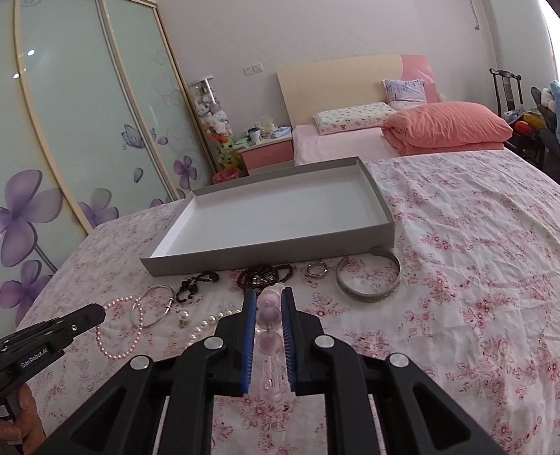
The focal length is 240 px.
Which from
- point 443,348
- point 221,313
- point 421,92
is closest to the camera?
point 443,348

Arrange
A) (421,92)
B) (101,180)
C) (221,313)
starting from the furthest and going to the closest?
(421,92) > (101,180) > (221,313)

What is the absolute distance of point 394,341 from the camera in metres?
0.161

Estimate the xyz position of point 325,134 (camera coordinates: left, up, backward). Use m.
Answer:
(-0.347, 0.695, -1.703)

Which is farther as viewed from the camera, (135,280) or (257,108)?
(257,108)

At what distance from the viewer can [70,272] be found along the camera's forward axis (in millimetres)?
409

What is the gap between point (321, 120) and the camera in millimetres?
1749

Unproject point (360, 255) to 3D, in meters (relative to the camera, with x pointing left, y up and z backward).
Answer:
(-0.087, -0.029, -0.251)

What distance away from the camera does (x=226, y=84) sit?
6.420ft

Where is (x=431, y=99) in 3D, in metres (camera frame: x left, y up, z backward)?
(-1.433, 1.203, -1.711)

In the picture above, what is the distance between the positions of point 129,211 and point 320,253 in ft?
4.381

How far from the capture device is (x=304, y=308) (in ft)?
0.702

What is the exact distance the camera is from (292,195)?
1.301 ft

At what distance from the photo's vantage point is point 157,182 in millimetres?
1513

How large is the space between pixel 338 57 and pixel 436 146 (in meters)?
1.423

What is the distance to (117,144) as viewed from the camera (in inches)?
45.37

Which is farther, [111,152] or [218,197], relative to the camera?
[111,152]

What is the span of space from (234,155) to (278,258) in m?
2.019

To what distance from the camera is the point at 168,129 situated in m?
1.675

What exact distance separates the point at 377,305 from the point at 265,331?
0.123 metres

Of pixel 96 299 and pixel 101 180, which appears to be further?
pixel 101 180

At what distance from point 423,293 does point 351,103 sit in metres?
2.151

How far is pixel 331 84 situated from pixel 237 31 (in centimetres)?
99.5
